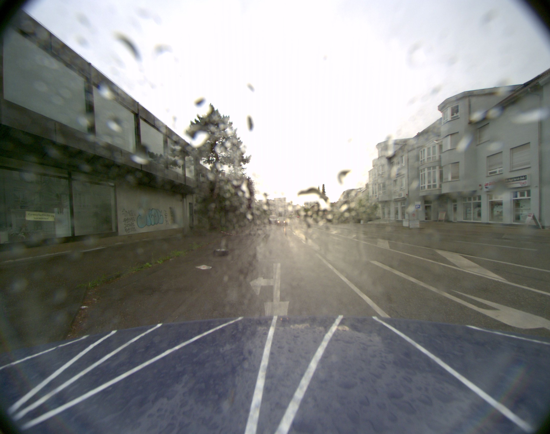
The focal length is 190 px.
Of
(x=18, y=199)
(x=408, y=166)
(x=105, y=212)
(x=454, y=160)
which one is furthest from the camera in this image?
(x=408, y=166)

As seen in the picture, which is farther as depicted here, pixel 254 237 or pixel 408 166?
pixel 408 166

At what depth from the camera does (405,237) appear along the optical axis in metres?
13.3

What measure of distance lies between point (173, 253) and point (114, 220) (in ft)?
13.4

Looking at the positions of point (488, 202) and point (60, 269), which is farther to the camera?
point (488, 202)

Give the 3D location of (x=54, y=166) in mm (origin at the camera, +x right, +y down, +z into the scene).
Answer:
(-7588, -1804, 6622)

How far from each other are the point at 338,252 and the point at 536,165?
15909 mm

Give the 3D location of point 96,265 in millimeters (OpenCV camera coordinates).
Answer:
(-5898, 1514, 6332)

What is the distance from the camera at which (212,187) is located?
807 inches

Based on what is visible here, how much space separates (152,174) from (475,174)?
25974 millimetres

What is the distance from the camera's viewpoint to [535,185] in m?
12.9

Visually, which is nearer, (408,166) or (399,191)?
(408,166)

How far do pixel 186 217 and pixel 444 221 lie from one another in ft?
92.2

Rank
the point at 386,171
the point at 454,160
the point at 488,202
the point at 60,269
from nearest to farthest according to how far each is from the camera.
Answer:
the point at 60,269 → the point at 488,202 → the point at 454,160 → the point at 386,171

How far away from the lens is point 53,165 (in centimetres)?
646

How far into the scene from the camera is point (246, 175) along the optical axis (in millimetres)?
36447

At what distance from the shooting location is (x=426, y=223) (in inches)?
848

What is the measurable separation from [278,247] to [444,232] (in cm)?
1355

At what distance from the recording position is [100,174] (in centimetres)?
817

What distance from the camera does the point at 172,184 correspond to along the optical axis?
13.0 m

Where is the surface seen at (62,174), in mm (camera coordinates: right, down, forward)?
(-8452, -1757, 7646)

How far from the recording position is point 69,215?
25.3 ft

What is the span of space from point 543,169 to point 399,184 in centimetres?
1410
